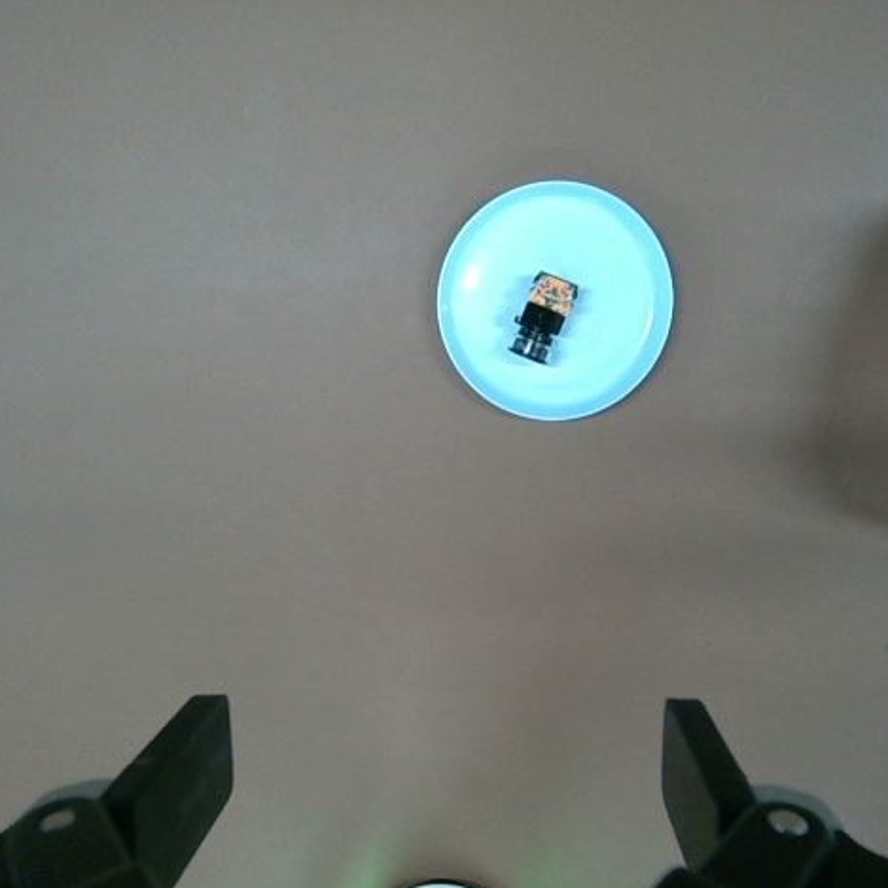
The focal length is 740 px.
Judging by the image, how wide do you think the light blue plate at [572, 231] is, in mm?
187 mm
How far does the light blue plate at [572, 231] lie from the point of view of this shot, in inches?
22.9 in
